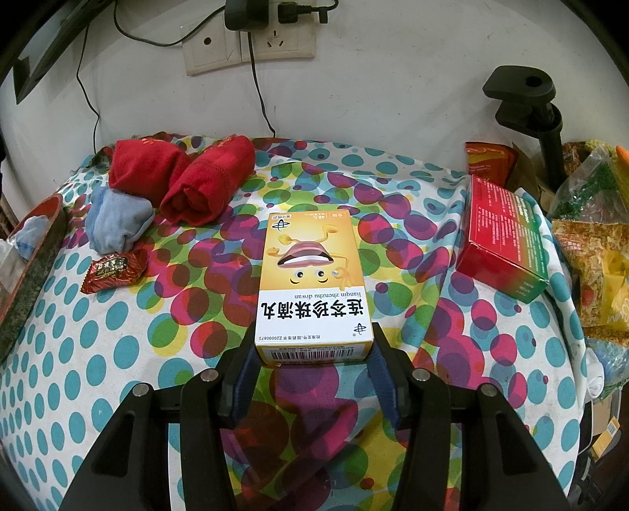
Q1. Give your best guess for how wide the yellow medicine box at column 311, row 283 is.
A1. about 5.0 centimetres

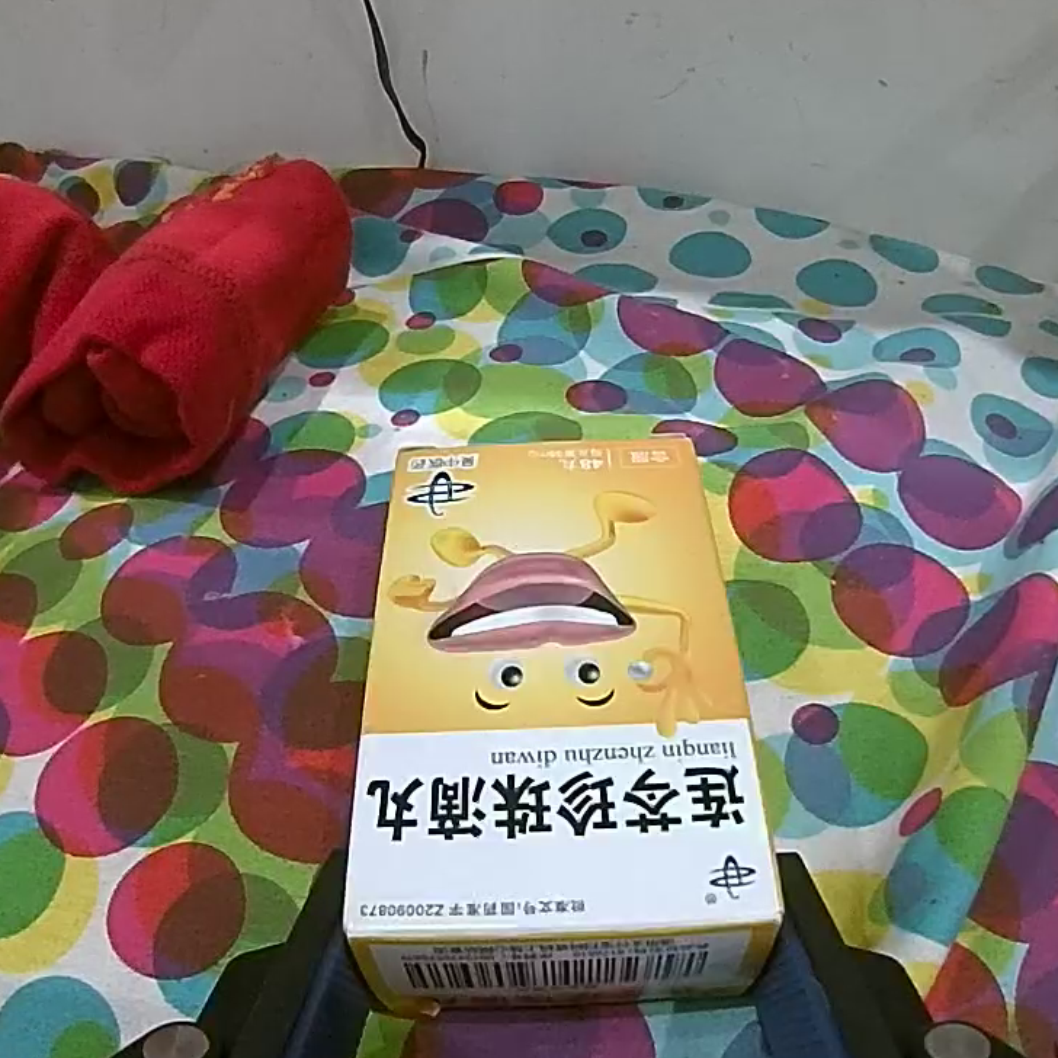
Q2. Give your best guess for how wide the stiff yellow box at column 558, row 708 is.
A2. about 4.9 centimetres

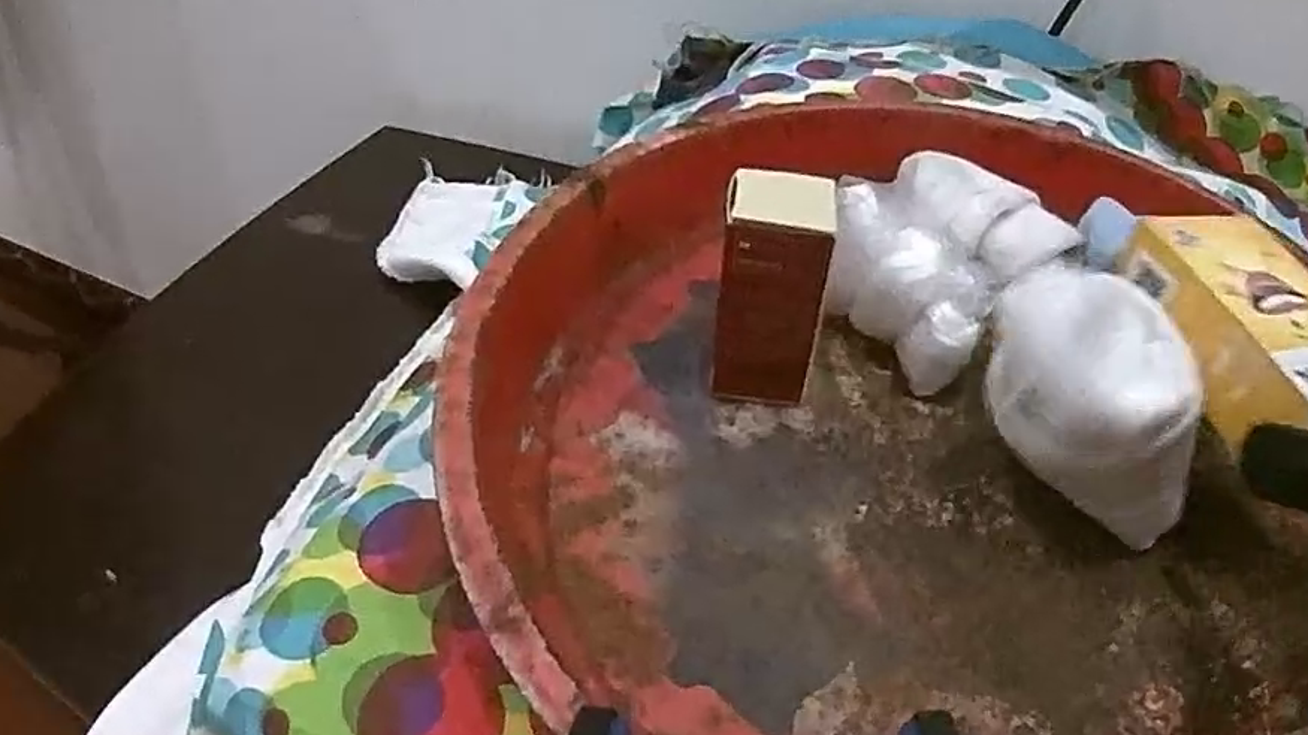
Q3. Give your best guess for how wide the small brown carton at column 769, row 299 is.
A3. about 2.7 centimetres

